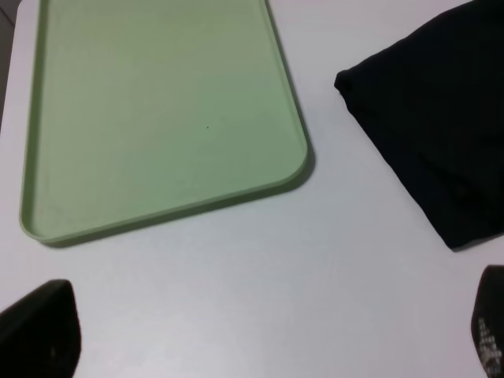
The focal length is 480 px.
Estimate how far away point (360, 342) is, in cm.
34.0
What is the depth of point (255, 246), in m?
0.390
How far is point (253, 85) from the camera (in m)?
0.474
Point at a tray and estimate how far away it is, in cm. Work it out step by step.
Pixel: (157, 109)
Endpoints: (29, 123), (303, 123)
Apparent size = 303 - 29 = 274 px
True size ≈ 27.7 cm
Depth = focal length * true size / apparent size = 480 * 27.7 / 274 = 48.5 cm
